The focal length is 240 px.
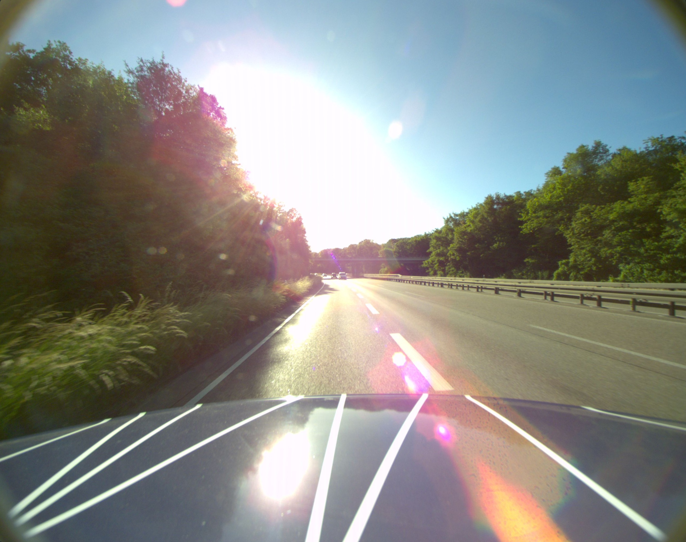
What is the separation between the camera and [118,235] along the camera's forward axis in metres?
8.17

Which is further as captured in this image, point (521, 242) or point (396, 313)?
point (521, 242)

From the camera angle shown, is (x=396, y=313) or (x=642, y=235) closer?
(x=396, y=313)

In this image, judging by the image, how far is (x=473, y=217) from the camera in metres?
47.1

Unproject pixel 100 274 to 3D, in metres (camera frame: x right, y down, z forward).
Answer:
(-6.91, 0.01, 6.83)

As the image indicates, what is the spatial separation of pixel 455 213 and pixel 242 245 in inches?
2076

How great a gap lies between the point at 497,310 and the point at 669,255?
21.7 meters

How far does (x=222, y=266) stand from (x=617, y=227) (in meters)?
35.4

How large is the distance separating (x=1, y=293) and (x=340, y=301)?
38.9ft

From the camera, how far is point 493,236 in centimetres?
4413

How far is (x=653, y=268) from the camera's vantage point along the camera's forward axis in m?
20.1

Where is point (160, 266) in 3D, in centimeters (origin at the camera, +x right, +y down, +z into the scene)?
(-687, -28, 901)

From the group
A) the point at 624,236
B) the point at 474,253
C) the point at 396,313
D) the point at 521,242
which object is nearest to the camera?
the point at 396,313

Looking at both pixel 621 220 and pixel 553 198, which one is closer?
pixel 621 220

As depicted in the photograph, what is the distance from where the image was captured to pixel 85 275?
6711mm

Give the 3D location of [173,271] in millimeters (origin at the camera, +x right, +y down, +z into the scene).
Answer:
(-6757, -77, 9519)

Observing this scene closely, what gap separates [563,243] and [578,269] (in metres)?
10.4

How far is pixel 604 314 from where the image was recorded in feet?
26.4

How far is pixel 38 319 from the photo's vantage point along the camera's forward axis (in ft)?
17.2

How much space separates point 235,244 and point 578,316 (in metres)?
19.9

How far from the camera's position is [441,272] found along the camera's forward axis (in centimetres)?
5908

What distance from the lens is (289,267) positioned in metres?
30.2

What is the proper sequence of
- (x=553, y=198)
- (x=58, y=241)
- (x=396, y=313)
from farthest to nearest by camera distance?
(x=553, y=198), (x=396, y=313), (x=58, y=241)
